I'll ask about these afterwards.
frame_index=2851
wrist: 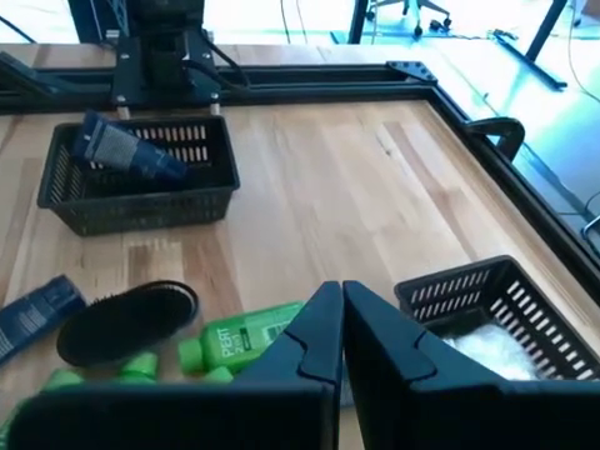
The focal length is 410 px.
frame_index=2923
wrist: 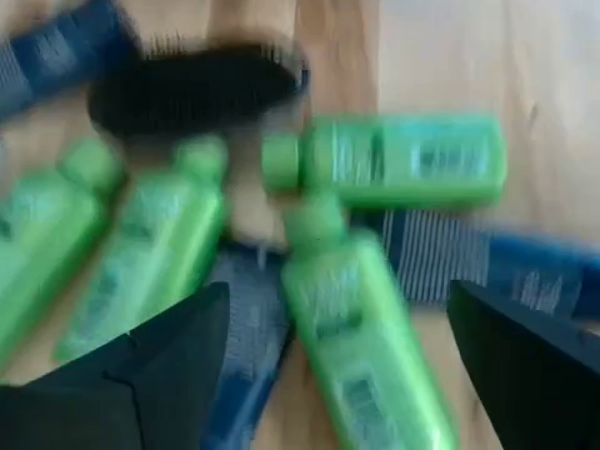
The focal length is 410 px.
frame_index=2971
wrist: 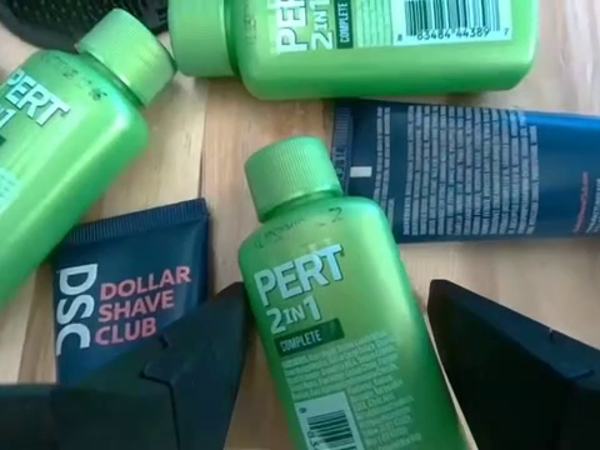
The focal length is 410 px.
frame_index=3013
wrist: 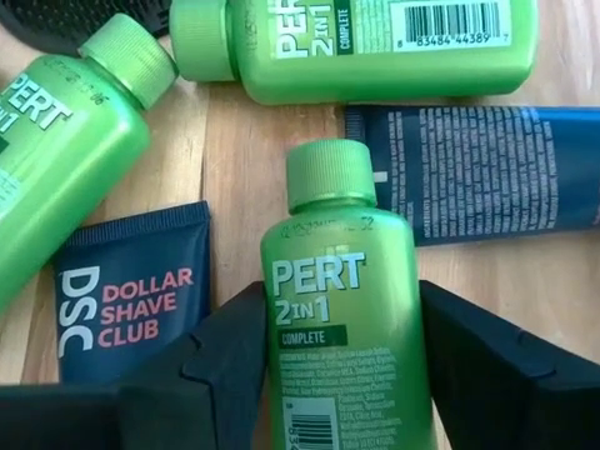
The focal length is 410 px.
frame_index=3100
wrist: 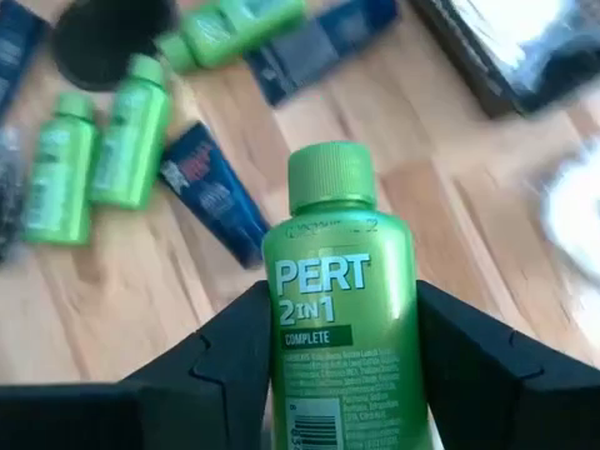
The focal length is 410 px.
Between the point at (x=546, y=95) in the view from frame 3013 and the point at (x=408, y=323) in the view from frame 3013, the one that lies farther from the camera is the point at (x=546, y=95) in the view from frame 3013.
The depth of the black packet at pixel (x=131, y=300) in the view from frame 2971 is 0.107 meters.
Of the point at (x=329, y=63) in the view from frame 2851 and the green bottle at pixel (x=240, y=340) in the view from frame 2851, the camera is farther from the point at (x=329, y=63) in the view from frame 2851.
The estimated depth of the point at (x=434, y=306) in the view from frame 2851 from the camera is 0.318 meters.
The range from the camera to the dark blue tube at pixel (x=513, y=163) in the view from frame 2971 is 0.101 meters.
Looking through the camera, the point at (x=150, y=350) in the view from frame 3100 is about 0.254 meters away.
